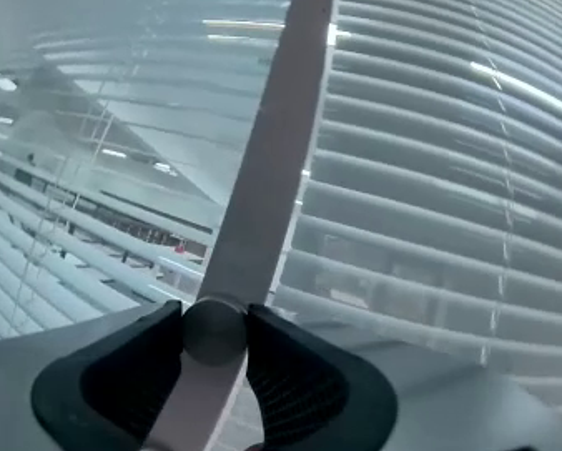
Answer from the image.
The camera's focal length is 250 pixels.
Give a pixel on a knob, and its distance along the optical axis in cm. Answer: column 211, row 332, 10.8 cm
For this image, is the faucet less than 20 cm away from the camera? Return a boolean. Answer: Not visible
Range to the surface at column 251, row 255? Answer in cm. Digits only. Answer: 12.1
